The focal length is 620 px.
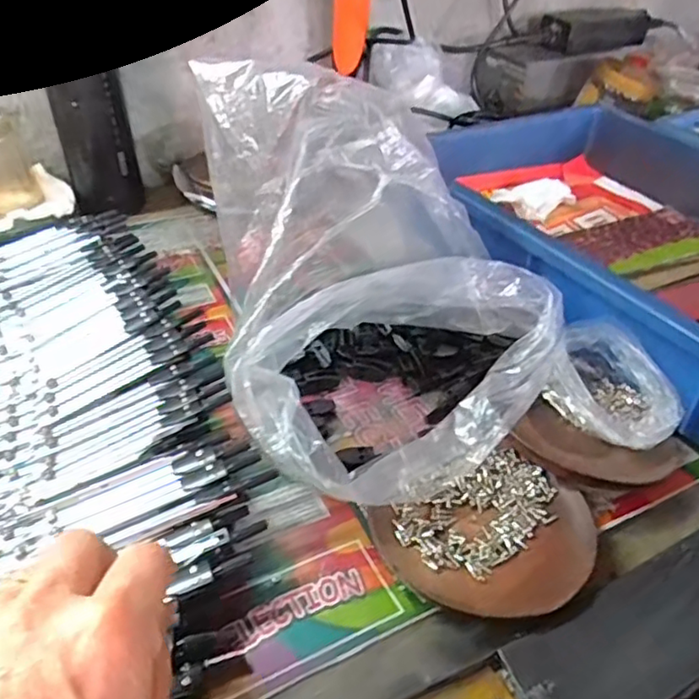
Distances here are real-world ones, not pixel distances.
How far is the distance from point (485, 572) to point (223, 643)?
13.0 cm

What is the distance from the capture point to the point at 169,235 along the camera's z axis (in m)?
0.585

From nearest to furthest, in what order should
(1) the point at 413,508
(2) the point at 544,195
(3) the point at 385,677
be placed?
(3) the point at 385,677 → (1) the point at 413,508 → (2) the point at 544,195

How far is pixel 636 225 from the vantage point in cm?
58.9

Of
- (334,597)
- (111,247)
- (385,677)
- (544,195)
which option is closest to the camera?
(385,677)

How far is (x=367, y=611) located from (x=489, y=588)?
59 millimetres

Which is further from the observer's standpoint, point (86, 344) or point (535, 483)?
point (86, 344)

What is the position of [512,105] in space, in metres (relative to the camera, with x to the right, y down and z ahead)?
(0.206, -0.308, 0.776)

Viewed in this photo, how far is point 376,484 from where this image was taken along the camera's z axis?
329 millimetres

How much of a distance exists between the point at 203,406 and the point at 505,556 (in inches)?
7.06

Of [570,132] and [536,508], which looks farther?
[570,132]

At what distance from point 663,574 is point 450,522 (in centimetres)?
10.8

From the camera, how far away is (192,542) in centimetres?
29.1

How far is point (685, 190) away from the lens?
633 mm

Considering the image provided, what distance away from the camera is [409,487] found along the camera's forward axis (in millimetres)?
345

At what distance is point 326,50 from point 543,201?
0.287m

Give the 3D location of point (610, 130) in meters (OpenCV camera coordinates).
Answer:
(0.289, -0.242, 0.681)

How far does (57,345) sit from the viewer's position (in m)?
0.406

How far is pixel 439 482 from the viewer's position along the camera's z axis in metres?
0.350

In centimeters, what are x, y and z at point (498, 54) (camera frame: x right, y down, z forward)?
(18.3, -36.1, 75.4)

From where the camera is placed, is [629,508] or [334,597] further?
[629,508]

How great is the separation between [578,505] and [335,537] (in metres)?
0.133

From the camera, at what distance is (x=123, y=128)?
572mm
